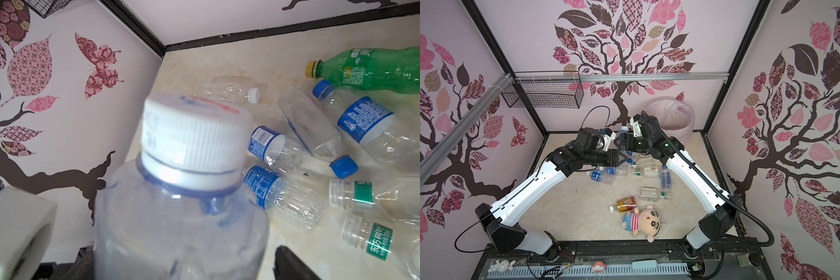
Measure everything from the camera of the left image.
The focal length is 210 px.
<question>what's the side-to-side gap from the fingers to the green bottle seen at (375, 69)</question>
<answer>Right by 284mm.</answer>
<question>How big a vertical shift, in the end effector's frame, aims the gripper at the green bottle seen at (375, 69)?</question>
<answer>Up by 35mm.</answer>
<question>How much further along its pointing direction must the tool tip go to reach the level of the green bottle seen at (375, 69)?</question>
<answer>About 256mm.</answer>
